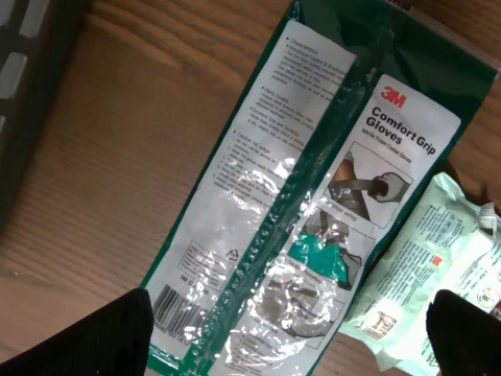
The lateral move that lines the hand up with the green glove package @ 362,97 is 47 mm to the right.
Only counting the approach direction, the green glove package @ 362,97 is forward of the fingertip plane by 144 mm.
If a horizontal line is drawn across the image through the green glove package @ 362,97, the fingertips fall below it.
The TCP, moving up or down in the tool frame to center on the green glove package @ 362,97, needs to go 30 mm up.
